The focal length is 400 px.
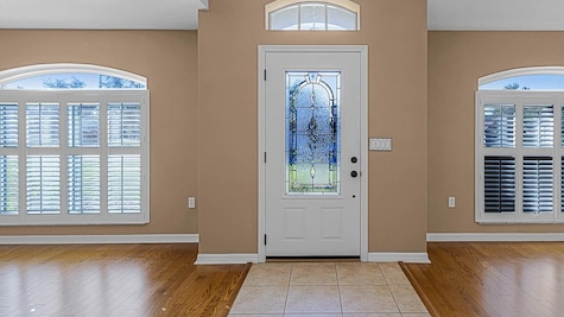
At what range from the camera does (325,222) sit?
13.6ft

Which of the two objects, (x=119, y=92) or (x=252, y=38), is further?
(x=119, y=92)

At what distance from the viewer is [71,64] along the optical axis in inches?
201

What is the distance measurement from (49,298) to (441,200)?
13.5 feet

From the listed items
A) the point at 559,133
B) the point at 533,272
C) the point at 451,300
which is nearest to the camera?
the point at 451,300

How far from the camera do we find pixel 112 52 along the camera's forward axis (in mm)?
5061

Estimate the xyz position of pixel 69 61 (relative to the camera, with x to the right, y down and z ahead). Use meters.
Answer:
(-2.56, -1.19, 5.10)

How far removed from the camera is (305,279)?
3.66 meters

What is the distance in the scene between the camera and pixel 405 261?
13.3 ft

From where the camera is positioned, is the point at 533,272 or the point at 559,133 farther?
the point at 559,133

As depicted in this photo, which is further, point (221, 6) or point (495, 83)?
point (495, 83)

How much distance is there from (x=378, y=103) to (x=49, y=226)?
414 cm

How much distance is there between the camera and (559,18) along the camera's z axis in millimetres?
4321

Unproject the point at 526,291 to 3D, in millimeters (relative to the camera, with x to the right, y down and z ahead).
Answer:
(2045, 1112, 3268)

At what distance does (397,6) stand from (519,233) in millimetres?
3154

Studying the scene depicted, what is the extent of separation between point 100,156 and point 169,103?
1.03 meters

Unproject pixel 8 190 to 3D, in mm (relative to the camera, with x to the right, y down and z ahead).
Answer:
(-3254, 373, 5179)

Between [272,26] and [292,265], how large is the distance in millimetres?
2430

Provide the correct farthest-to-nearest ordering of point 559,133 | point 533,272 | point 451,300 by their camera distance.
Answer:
point 559,133 → point 533,272 → point 451,300

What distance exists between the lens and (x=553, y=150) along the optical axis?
4.72m

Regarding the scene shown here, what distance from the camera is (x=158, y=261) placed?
434 centimetres

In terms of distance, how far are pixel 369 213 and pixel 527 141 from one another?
2.37 m

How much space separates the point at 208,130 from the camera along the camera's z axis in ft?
13.6
